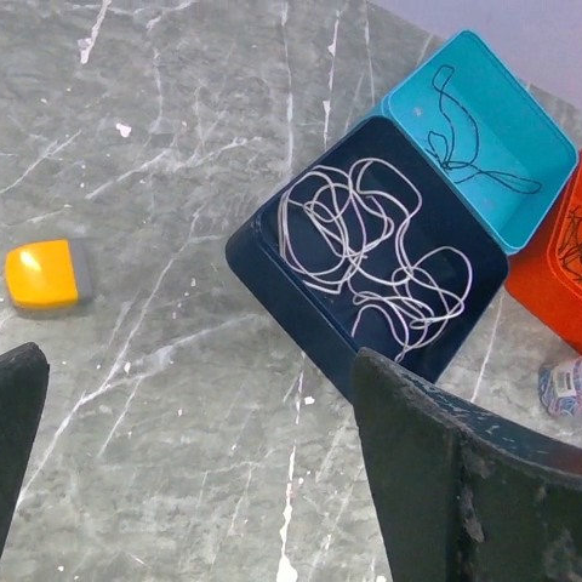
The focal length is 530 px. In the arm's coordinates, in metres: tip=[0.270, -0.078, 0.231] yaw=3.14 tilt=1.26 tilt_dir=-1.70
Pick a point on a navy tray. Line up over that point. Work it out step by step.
Navy tray: at (287, 318)
Spot straight below the gripper: (82, 425)
Offset right in the picture ≈ 0.144 m
Offset up in the picture ≈ 0.086 m
Picture right, in the arm's axes = (cos(yaw), sin(yaw)) = (cos(3.14), sin(3.14)) = (-1.000, 0.002)
Picture up, in the arm's axes = (-sin(yaw), cos(yaw)) = (-0.002, -1.000)
Move = offset right · picture right + offset up · picture up = 0.144 · (-1.000, 0.002) + 0.086 · (-0.002, -1.000) = (-0.144, -0.086) m
Goal = tip + move = (0.270, -0.078) + (-0.144, -0.086) = (0.126, -0.164) m
Distance to move = √((-0.144)² + (-0.086)²) = 0.168 m
Lined up to begin with (within 0.02 m)? 0.168 ≥ 0.02, so no
